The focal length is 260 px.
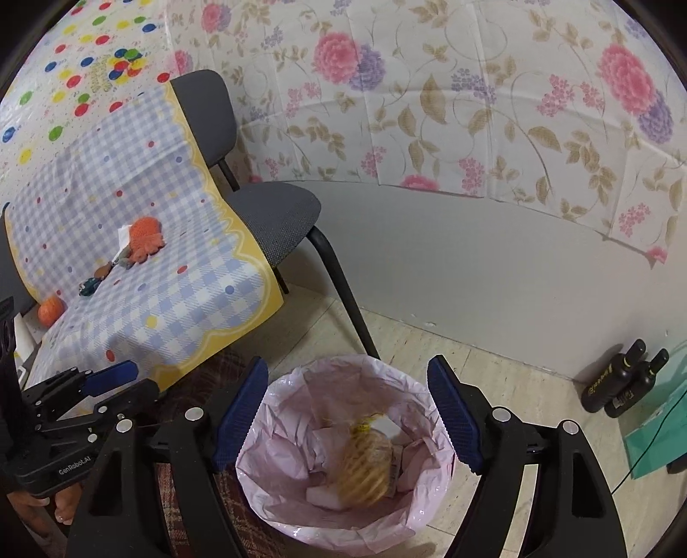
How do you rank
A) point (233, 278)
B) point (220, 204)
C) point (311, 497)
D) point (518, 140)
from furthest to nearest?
point (220, 204) → point (311, 497) → point (518, 140) → point (233, 278)

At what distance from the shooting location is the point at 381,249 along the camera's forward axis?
24.41 inches

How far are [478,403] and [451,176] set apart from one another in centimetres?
42.7

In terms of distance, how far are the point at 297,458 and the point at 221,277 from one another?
1.058 feet

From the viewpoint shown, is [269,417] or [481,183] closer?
[269,417]

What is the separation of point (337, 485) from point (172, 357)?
1.030 ft

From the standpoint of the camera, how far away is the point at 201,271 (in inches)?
10.50

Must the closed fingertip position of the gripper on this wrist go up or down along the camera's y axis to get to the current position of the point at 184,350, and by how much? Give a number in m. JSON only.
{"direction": "down", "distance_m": 0.029}

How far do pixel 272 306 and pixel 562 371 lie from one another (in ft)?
2.301

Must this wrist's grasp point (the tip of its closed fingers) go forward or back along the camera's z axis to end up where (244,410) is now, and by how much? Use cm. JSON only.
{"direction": "back", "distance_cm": 4.4}

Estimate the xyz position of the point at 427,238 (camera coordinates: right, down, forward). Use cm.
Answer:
(16.7, -11.1, 52.2)

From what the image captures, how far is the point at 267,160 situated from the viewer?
630 millimetres

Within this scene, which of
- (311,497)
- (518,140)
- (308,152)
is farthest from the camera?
(308,152)

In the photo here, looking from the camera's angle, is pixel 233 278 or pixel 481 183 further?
pixel 481 183

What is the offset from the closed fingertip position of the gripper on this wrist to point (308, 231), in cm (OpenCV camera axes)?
(-4.8, -11.2, 19.3)

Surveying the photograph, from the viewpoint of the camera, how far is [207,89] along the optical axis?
0.414m

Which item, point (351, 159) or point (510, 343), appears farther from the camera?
point (510, 343)

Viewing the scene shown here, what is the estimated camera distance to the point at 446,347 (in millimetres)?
672

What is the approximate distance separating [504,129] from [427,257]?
1.051ft

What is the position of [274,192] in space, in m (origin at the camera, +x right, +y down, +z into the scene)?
(-0.117, -0.163, 0.397)

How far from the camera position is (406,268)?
61.0cm

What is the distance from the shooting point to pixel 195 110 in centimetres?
41.9

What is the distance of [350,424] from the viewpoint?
434 mm

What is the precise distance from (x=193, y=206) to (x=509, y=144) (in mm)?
627

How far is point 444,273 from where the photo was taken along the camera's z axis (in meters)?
0.553

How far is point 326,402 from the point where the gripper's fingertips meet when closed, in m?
0.318

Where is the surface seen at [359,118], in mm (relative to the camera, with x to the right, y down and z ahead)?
(24, -326, 420)
